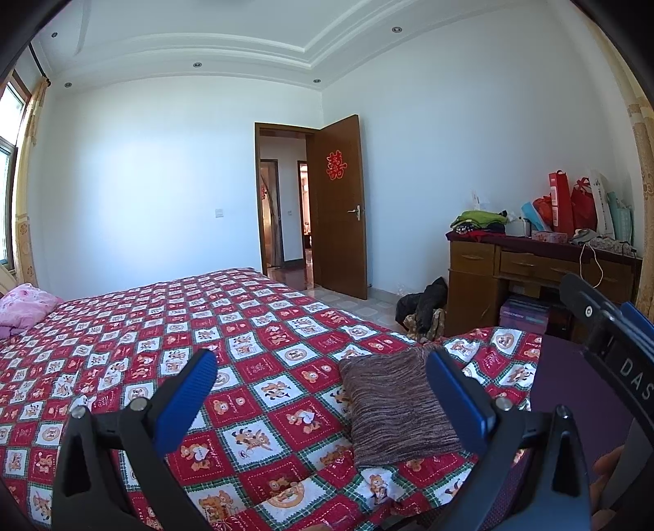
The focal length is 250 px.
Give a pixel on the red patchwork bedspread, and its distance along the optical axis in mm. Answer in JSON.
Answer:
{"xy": [163, 322], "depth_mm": 753}

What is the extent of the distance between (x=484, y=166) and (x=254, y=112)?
2412 mm

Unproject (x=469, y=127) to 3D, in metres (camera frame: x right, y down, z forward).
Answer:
(1.120, -1.136, 1.367)

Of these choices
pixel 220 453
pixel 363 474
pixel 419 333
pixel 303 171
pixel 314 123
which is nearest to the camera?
pixel 363 474

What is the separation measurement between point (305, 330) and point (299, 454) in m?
0.407

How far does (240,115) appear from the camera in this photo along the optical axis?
7.410 feet

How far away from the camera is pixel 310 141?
9.463 ft

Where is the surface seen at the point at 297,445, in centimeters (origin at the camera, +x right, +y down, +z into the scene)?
(-3.2, 24.9, 31.4)

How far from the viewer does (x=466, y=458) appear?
0.712ft

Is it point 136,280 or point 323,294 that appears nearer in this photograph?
point 136,280

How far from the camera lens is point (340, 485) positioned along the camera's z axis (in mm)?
218

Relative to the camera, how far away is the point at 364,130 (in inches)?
88.89

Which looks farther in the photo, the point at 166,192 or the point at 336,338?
the point at 166,192

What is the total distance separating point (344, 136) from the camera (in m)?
2.405

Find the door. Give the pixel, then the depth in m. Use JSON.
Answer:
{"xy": [341, 228], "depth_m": 2.742}

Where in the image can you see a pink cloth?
(27, 302)

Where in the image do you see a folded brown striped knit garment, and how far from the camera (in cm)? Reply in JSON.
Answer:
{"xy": [398, 406], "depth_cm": 30.4}

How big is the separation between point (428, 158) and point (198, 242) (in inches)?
89.54

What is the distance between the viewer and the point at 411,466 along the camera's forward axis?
0.754 feet

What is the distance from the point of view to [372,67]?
1.906 m

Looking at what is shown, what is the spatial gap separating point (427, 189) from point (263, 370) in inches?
75.91
